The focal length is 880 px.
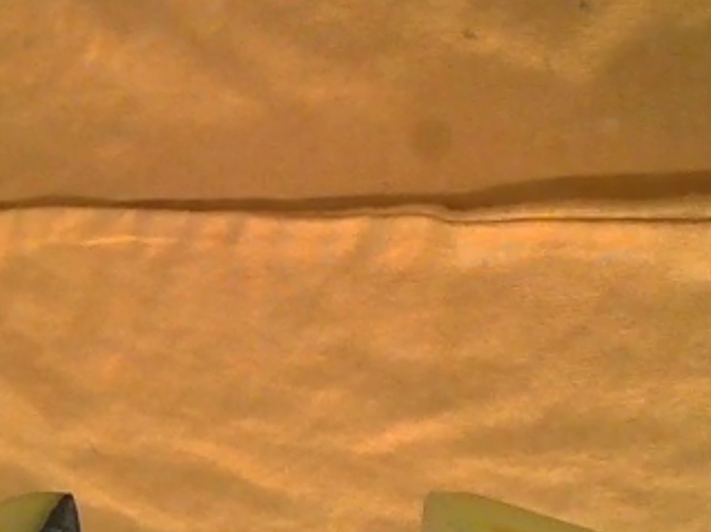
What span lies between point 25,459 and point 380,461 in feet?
0.428

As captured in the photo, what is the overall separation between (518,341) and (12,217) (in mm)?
153

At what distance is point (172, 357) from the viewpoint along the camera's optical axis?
23.3cm

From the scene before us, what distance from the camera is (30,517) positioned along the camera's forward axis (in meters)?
0.082

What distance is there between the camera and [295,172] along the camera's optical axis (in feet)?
0.665

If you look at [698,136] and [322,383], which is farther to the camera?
[322,383]

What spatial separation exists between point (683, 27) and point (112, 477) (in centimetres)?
19.0

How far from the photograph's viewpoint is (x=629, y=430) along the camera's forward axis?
0.580 ft

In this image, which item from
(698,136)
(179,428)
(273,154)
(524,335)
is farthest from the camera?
(179,428)

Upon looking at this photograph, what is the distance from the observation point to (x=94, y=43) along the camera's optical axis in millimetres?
225

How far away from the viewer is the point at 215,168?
0.701 ft

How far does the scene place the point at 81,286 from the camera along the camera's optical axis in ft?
0.804

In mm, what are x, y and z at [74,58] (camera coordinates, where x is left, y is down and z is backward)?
(77, -57, -230)

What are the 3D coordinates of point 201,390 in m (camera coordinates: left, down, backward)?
(0.041, 0.033, -0.230)

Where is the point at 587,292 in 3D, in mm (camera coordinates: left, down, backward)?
(-44, 5, -175)

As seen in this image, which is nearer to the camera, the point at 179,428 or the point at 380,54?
the point at 380,54

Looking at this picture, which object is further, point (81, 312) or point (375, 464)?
point (81, 312)

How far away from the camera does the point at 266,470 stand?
0.733 ft

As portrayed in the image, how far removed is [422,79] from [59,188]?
0.380ft

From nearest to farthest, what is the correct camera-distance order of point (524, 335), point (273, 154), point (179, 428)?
1. point (524, 335)
2. point (273, 154)
3. point (179, 428)

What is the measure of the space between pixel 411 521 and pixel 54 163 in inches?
5.34

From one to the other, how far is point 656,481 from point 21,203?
18.2 cm

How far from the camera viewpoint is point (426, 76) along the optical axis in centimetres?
18.3
